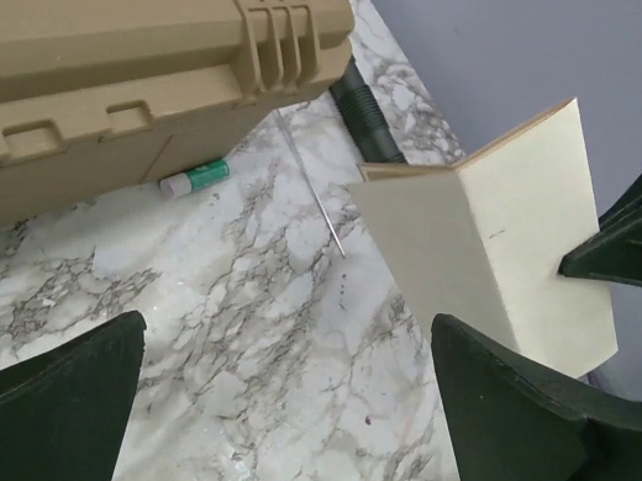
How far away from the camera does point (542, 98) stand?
0.732 metres

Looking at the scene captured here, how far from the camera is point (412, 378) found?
1.818ft

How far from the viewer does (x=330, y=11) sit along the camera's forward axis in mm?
328

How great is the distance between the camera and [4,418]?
0.077m

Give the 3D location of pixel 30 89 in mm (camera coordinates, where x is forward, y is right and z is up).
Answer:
(210, -128, 66)

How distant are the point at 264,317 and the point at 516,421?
0.392 m

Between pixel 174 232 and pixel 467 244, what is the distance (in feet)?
0.946

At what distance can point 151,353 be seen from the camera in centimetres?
39.2

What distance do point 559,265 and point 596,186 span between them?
555mm

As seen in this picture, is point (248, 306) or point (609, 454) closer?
point (609, 454)

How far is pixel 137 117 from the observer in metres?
0.255

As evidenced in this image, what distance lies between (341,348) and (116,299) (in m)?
0.233

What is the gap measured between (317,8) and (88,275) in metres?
0.267

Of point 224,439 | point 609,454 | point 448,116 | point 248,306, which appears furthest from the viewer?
point 448,116

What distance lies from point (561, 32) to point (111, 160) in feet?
2.083

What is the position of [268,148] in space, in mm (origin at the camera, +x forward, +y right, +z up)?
(549, -59, 103)

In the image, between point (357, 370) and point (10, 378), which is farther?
point (357, 370)

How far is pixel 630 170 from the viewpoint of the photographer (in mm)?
697

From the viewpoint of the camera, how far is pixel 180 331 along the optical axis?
1.356 ft

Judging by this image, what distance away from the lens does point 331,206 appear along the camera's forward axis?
1.887ft

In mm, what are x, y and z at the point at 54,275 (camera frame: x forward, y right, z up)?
(371, -208, -28)

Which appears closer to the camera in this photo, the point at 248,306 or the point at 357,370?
the point at 248,306

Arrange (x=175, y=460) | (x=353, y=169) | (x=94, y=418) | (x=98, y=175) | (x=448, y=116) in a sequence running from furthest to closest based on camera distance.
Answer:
(x=448, y=116) > (x=353, y=169) > (x=175, y=460) > (x=98, y=175) > (x=94, y=418)
